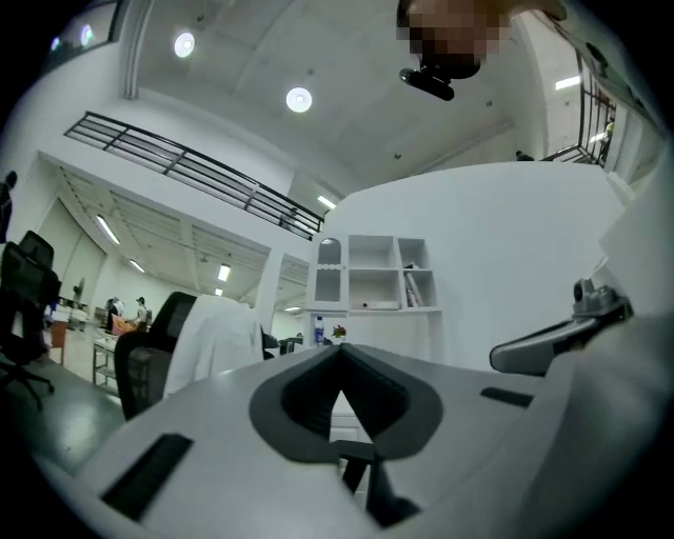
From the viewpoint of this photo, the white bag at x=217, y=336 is 33 centimeters away.
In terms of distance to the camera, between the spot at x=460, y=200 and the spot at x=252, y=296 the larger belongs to the spot at x=252, y=296.
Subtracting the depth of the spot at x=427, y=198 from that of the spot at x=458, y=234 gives -38 centimeters.
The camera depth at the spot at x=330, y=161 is 405 centimeters.
